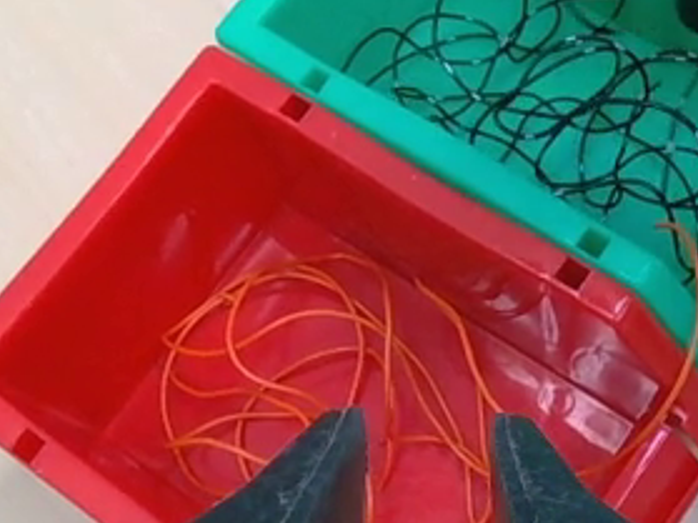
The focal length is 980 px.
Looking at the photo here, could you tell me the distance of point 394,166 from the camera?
10.17 inches

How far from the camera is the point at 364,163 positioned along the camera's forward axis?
26.0 cm

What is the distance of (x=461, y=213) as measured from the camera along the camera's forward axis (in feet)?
0.818

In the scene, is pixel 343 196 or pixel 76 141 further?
pixel 76 141

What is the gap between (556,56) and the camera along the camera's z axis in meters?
0.344

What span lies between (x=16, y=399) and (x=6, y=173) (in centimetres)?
13.4

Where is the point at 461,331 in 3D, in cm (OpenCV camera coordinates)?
(3.6, 2.2, 30.9)

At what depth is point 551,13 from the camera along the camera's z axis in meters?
0.350

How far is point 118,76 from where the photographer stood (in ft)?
1.248

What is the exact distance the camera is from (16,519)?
0.323 meters

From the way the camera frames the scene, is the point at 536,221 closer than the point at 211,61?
Yes

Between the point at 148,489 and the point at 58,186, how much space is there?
14.0cm

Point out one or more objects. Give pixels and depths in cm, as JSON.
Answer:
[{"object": "red bin", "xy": [33, 384], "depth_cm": 28.1}]

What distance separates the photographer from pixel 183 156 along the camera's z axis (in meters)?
0.284

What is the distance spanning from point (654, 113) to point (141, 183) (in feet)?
0.563

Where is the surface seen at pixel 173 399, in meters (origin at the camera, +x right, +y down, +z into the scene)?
(-0.056, 0.045, 0.325)

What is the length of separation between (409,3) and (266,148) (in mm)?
82

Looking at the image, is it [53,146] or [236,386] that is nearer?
[236,386]
